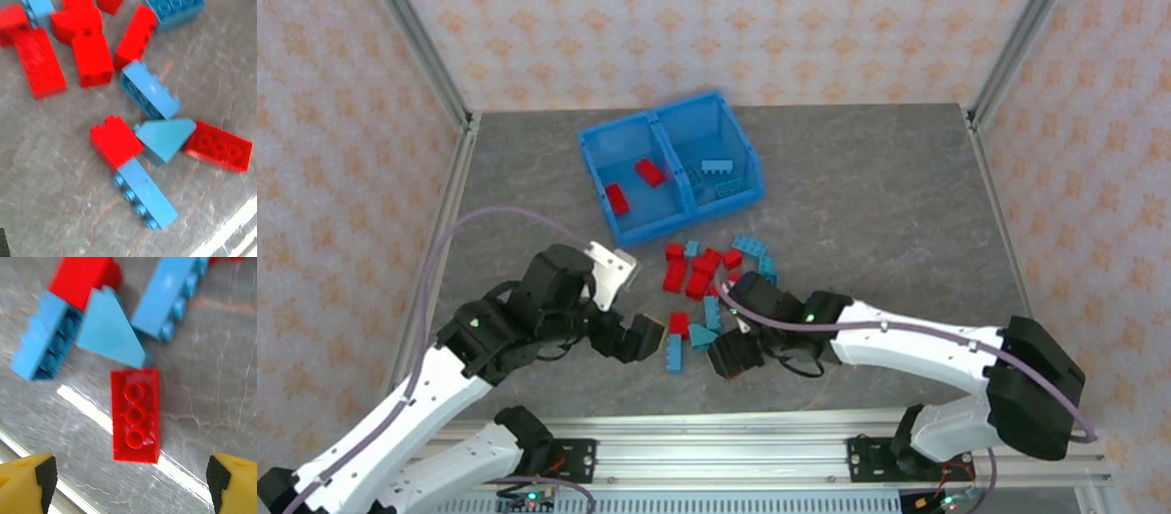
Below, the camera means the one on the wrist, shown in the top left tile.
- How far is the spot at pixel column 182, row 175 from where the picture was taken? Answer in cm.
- approximately 29.6 cm
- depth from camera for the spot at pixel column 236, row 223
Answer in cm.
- approximately 29.1 cm
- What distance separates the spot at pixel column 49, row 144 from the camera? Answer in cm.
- approximately 28.5 cm
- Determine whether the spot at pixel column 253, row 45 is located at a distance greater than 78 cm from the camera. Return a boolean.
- false
